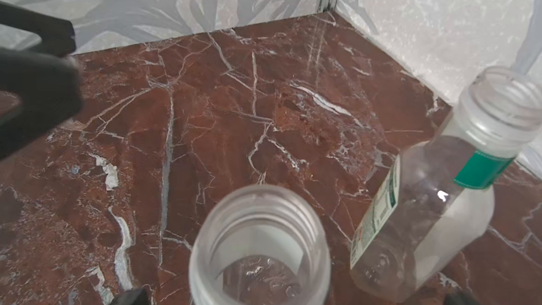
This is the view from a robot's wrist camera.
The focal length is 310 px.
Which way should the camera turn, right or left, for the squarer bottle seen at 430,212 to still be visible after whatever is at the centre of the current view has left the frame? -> right
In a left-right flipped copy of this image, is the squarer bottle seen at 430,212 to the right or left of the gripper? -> left
